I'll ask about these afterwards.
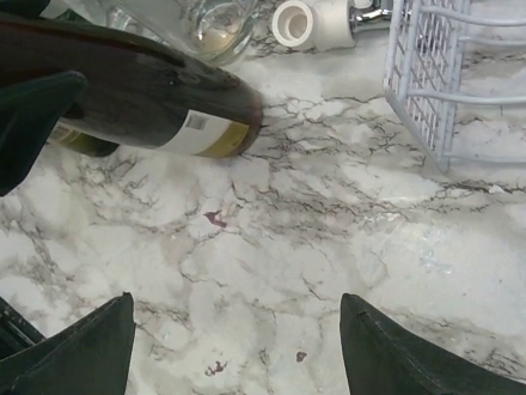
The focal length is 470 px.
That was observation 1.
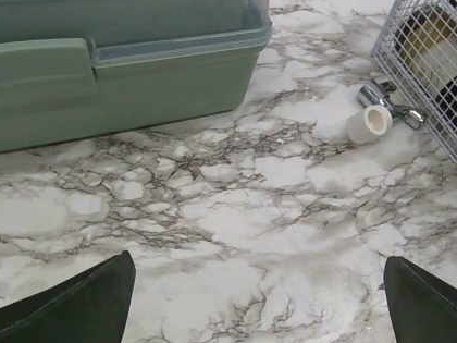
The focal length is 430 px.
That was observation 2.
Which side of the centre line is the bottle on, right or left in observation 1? left
